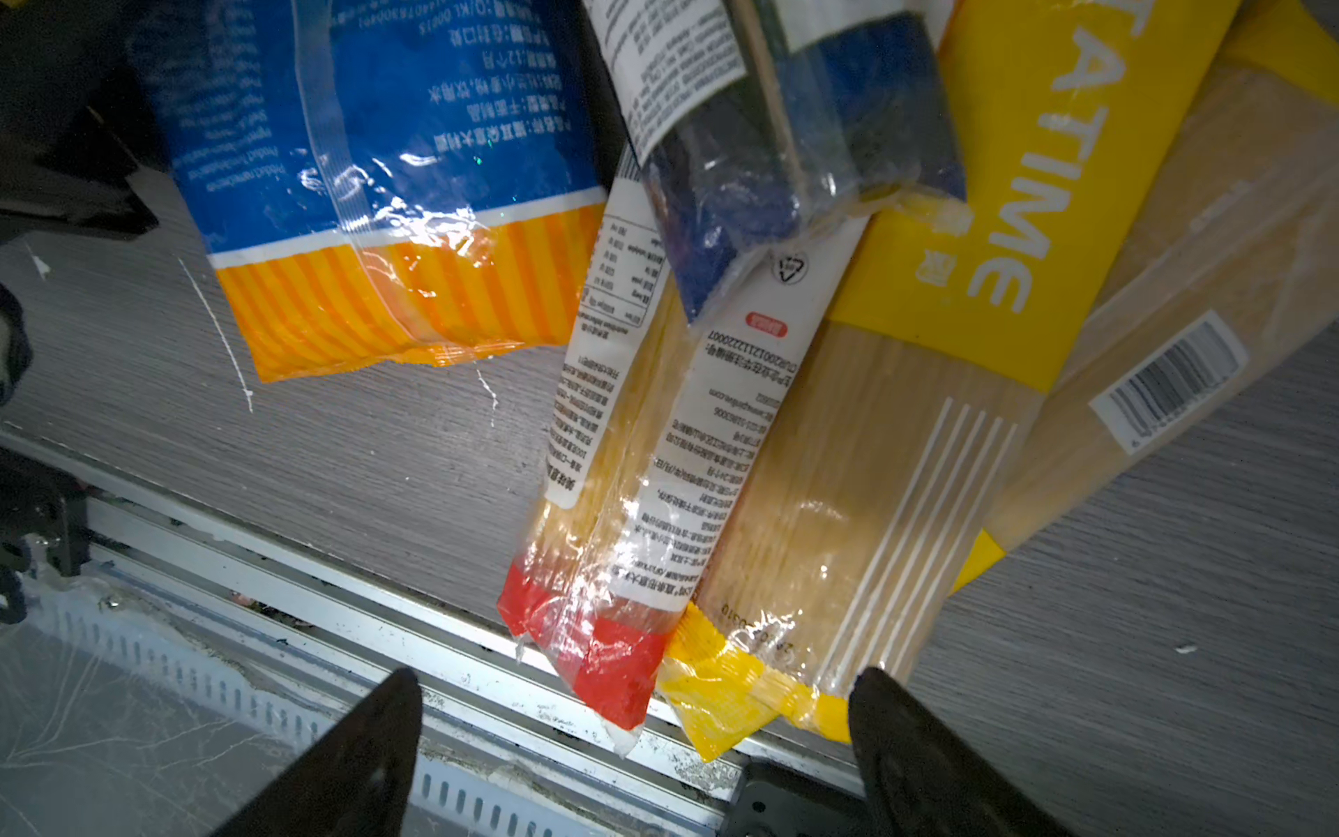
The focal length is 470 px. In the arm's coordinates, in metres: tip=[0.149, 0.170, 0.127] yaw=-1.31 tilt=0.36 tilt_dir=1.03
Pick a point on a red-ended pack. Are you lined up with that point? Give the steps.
Red-ended pack: at (602, 508)
Spot straight below the gripper: (684, 540)
Gap right in the image ≈ -0.028 m
Gap up in the image ≈ 0.009 m
Image right, in the arm's axes = (cos(yaw), sin(yaw)) = (cos(-1.31), sin(-1.31)) = (0.258, -0.966)
Image up, in the arm's axes = (-sin(yaw), cos(yaw)) = (0.966, 0.258)
Move = gap right · image right + gap up · image up = -0.028 · (0.258, -0.966) + 0.009 · (0.966, 0.258) = (0.001, 0.029) m
New position = tip + move = (0.149, 0.170) + (0.001, 0.029) = (0.150, 0.199) m
Length of the move = √(0.001² + 0.029²) = 0.029 m
Lined up (within 0.02 m)? 0.029 ≥ 0.02, so no
